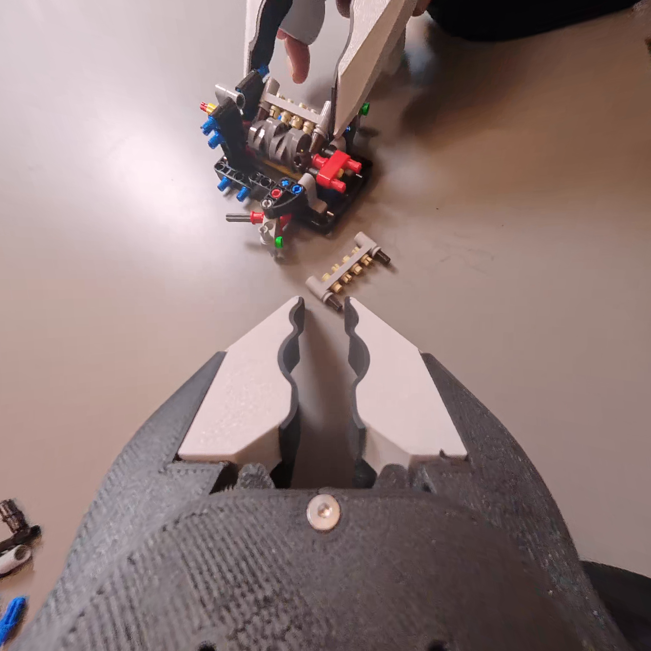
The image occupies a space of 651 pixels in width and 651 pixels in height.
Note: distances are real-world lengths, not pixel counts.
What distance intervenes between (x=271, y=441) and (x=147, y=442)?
0.030 metres

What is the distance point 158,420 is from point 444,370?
0.084 meters

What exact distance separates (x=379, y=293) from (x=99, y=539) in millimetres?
143

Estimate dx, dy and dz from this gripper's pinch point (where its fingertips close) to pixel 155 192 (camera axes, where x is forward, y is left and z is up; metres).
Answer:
(0.029, 0.113, 0.074)

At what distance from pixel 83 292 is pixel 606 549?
29.8cm

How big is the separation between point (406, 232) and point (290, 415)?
0.455ft

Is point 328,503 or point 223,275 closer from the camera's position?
point 328,503

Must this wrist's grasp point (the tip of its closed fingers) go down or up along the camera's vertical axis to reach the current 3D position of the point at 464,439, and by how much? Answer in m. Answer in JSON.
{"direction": "down", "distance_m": 0.043}

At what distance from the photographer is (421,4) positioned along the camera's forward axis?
0.149 metres

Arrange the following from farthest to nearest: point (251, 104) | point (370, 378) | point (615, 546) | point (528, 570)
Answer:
1. point (251, 104)
2. point (615, 546)
3. point (370, 378)
4. point (528, 570)

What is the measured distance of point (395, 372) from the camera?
87 mm

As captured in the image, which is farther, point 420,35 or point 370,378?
point 420,35

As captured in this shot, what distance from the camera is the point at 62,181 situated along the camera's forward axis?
18.5 centimetres

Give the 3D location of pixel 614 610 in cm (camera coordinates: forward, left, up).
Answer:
(10.3, -10.9, -10.7)

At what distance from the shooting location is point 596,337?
0.148m

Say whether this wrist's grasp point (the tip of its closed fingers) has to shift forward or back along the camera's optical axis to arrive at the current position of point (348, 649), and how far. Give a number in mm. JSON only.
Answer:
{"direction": "back", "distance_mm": 116}

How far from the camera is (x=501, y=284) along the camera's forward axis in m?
0.157

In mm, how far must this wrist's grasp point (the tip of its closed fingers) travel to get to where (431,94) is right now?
177

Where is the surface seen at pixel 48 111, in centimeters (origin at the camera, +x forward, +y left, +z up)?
(20.3, 20.5, 15.9)

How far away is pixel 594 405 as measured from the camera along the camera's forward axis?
13.9cm

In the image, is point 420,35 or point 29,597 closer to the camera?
point 29,597

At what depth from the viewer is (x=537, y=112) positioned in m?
0.190

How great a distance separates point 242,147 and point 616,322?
23.4 centimetres

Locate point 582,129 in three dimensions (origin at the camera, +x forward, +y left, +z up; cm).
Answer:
(18.5, -17.4, 13.3)

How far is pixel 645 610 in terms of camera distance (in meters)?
0.103

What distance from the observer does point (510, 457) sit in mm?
63

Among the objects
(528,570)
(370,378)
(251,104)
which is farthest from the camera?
(251,104)
